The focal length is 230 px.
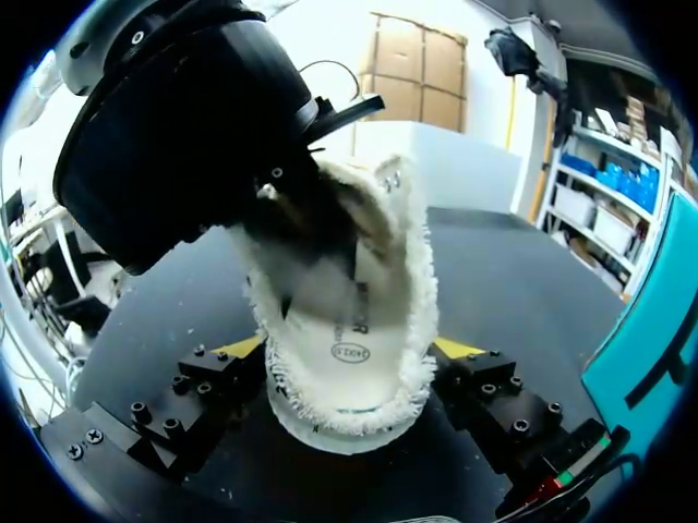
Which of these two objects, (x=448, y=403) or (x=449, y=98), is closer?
(x=448, y=403)

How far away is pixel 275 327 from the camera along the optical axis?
0.097 metres

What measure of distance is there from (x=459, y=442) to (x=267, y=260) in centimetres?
13.1

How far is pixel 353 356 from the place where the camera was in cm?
9.9

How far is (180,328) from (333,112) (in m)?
0.160

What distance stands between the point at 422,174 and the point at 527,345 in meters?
0.310

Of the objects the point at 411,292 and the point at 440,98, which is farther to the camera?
the point at 440,98

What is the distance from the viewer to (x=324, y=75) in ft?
3.679

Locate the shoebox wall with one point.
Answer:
(654, 349)

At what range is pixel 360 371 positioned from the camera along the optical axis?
0.093 metres

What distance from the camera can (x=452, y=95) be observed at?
1228mm

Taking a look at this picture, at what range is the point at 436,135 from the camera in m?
0.322

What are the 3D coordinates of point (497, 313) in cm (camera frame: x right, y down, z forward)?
(12.3, 4.6, 15.9)

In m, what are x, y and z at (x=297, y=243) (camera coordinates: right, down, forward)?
(-0.025, -0.007, 0.110)

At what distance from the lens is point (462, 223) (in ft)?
1.096

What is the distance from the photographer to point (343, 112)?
8.9 centimetres

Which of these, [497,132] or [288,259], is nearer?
[288,259]
